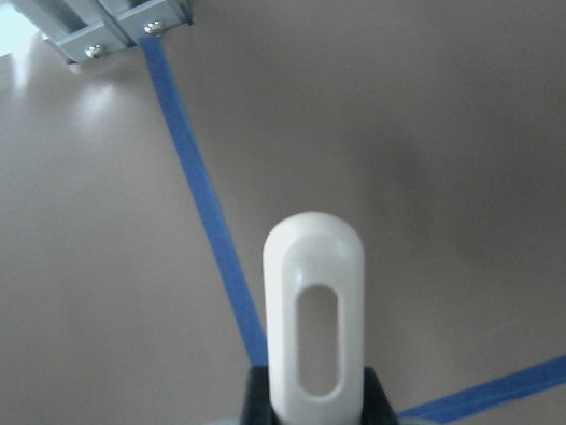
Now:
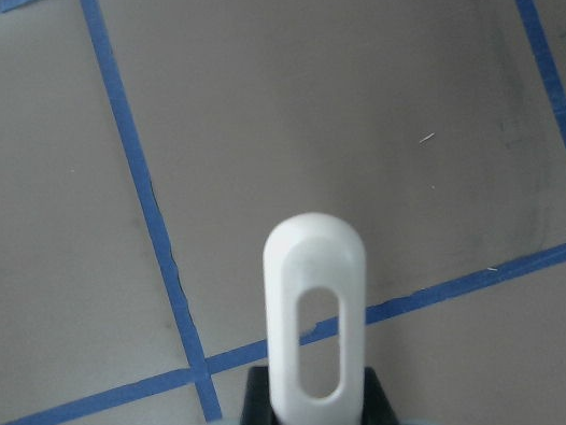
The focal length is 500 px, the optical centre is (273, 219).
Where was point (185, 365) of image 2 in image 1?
out of view
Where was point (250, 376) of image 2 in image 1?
on the gripper
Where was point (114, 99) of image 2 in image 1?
out of view
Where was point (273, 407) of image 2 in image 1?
moved
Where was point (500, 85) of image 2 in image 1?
out of view
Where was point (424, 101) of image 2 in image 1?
out of view
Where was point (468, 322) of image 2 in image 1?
out of view
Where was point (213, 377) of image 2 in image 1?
out of view
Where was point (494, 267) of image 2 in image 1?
out of view
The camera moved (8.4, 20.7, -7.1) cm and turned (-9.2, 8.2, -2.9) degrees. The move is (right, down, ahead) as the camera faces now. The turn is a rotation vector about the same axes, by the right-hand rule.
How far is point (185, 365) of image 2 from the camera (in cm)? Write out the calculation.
Match in image 1: out of view, so can't triangulate
Estimated depth ≈ 28.6 cm
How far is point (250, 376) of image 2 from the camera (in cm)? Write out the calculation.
Match in image 1: it moves with the camera, so can't triangulate
Estimated depth ≈ 15.1 cm
